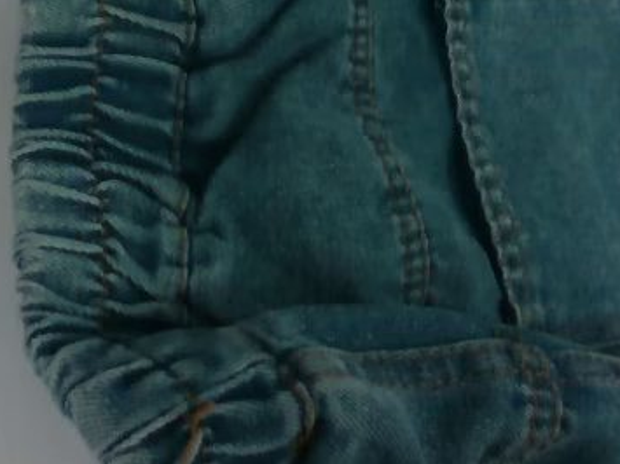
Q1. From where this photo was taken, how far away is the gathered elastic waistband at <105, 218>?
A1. About 22.4 centimetres from the camera.

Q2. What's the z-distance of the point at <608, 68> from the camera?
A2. 32.1 centimetres or so.

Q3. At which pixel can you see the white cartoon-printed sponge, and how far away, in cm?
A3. I can't see the white cartoon-printed sponge here.

